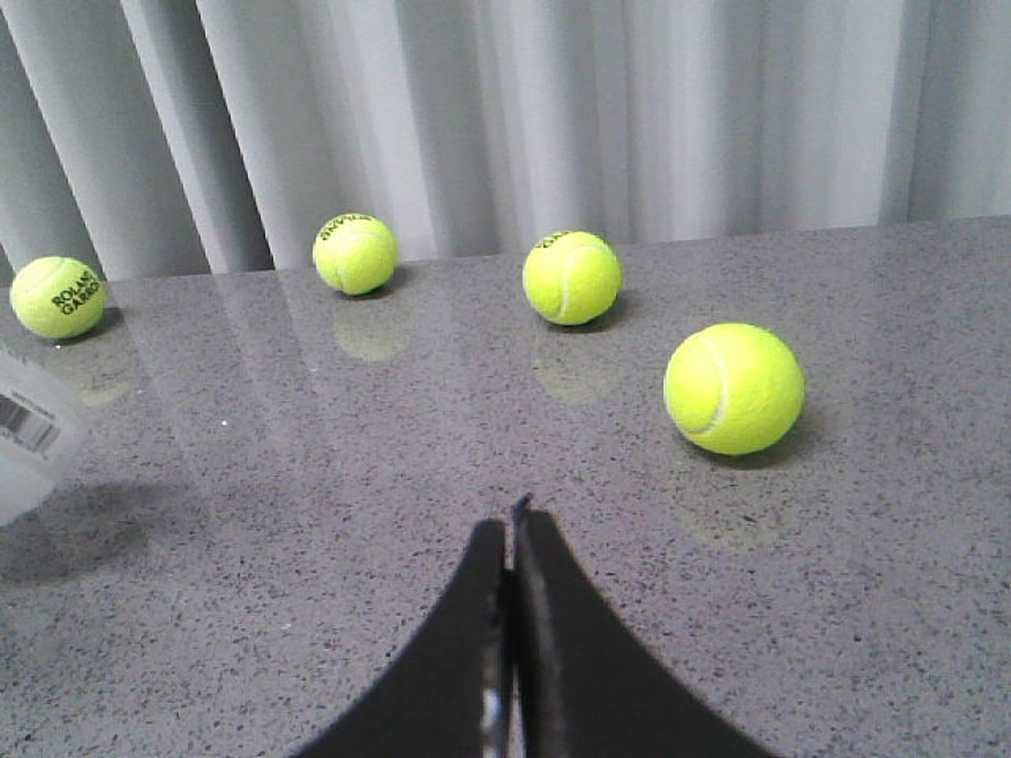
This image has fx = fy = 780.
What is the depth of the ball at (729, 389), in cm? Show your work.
True span ≈ 6.5 cm
Edges: (664, 389), (803, 389)
Span in pixels = 803 − 664 = 139 px
Distance from the camera = focal length × true span ÷ span in pixels = 780 × 6.5 ÷ 139 = 36.5 cm
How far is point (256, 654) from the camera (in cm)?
32.8
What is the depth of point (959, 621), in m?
0.295
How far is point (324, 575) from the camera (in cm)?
36.3
